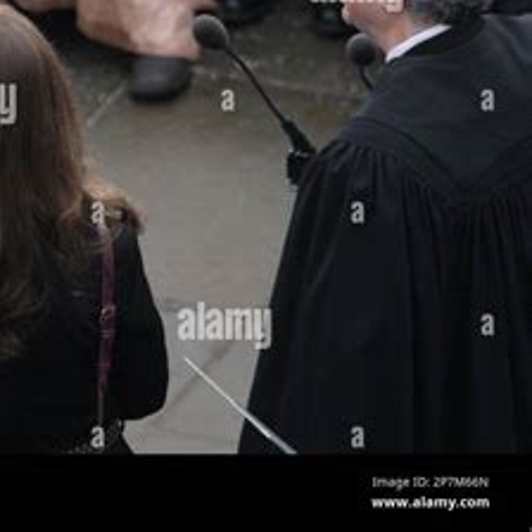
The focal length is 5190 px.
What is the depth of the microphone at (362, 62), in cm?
951.6
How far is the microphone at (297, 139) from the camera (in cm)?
907.0
